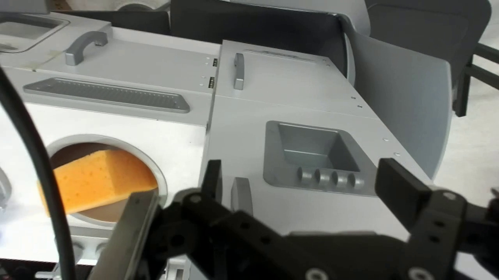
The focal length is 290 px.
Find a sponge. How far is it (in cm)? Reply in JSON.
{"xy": [106, 175], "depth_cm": 32.0}
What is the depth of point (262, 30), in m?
0.68
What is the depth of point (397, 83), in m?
0.49
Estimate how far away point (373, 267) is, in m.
0.08
